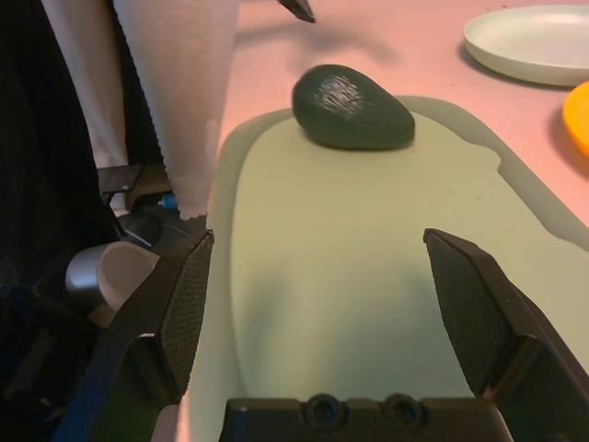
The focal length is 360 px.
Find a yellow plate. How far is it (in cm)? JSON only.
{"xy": [575, 110], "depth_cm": 24.4}
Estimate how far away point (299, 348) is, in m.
0.158
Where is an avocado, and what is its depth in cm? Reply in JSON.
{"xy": [342, 110], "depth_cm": 24.1}
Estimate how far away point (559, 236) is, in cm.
19.1
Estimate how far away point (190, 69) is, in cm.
83.9
